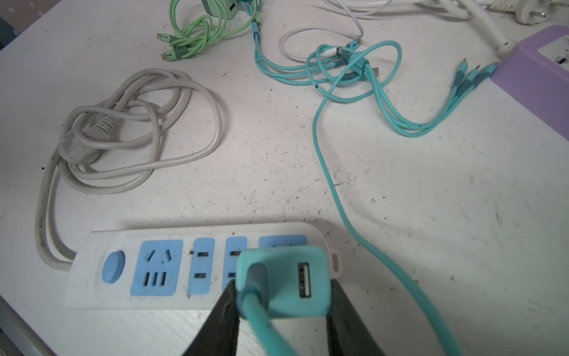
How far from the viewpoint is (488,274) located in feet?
0.456

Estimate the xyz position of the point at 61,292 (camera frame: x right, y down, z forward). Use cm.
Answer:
(-19.3, 9.5, 17.3)

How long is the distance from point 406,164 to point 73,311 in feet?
1.003

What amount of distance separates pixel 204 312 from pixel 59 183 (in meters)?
0.216

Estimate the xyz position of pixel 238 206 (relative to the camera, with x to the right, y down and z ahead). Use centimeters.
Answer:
(-4.1, 2.6, 18.1)

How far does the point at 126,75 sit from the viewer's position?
275 millimetres

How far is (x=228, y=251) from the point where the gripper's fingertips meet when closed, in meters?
0.056

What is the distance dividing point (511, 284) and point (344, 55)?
0.228 meters

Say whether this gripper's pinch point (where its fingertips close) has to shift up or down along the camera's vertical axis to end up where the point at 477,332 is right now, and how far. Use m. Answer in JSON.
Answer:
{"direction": "down", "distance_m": 0.045}

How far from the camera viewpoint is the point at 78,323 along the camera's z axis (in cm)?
16.2

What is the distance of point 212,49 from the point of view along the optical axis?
0.894 ft

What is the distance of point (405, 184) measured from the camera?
0.557 feet

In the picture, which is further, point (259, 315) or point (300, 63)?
point (300, 63)

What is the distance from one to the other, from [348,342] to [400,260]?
10.9 centimetres

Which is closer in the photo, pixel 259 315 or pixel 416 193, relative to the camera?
pixel 259 315

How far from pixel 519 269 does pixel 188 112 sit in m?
0.319

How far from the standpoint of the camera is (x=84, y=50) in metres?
0.312

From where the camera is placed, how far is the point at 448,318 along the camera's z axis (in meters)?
0.133

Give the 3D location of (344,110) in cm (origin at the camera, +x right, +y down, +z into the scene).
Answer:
(6.3, -6.3, 20.7)

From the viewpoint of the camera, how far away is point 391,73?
20.6 centimetres

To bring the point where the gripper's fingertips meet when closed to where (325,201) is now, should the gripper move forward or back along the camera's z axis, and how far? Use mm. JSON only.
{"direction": "forward", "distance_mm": 79}

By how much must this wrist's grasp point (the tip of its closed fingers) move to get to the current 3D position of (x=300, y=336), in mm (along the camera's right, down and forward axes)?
(13, 56, 45)

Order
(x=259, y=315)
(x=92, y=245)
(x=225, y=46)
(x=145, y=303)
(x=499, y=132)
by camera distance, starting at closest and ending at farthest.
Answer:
(x=259, y=315) < (x=145, y=303) < (x=92, y=245) < (x=499, y=132) < (x=225, y=46)

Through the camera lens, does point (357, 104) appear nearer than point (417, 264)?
No

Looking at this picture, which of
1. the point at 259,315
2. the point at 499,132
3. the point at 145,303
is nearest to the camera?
the point at 259,315

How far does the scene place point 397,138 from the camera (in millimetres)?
187

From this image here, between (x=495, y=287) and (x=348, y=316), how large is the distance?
0.461 ft
